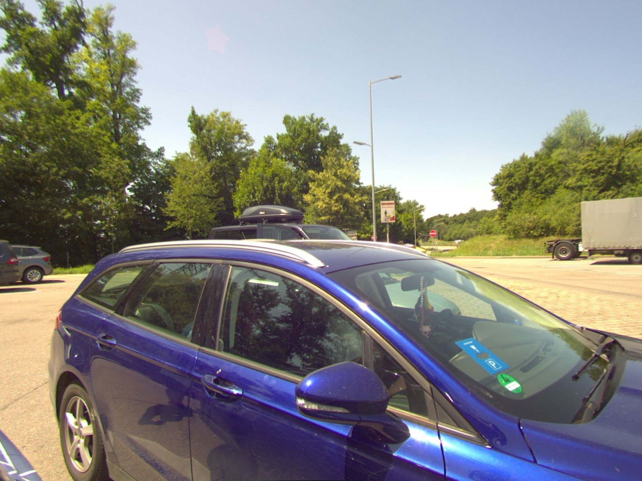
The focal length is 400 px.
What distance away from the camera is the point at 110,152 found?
31.0 m

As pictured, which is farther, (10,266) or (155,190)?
(155,190)

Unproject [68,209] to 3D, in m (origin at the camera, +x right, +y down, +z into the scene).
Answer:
(-15.92, -1.87, 24.91)

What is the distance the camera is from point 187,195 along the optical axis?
110 feet

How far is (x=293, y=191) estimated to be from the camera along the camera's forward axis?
35620mm

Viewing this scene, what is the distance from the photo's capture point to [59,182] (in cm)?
2749

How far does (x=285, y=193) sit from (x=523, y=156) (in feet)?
101

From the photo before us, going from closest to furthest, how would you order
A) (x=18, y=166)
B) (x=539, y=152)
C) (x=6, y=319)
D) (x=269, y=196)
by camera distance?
(x=6, y=319), (x=18, y=166), (x=269, y=196), (x=539, y=152)

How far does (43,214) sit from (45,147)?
422cm

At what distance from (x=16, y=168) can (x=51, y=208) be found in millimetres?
2829

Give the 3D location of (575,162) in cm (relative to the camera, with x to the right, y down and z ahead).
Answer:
(2797, -829, 4452)

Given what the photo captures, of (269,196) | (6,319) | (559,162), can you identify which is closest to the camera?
(6,319)

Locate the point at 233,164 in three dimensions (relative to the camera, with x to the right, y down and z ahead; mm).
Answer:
(-11030, -9320, 50070)

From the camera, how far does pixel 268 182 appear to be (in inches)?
1380

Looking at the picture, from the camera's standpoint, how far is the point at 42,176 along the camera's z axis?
988 inches

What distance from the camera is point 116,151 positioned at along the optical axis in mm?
31210

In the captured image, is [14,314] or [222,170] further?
[222,170]

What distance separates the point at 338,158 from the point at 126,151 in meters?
21.4

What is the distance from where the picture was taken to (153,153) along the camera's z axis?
43.2 meters

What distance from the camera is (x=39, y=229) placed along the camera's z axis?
2680 centimetres

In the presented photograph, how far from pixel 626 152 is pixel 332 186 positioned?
27.4 metres

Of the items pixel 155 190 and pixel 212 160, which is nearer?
pixel 155 190

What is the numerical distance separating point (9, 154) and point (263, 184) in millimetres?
17569
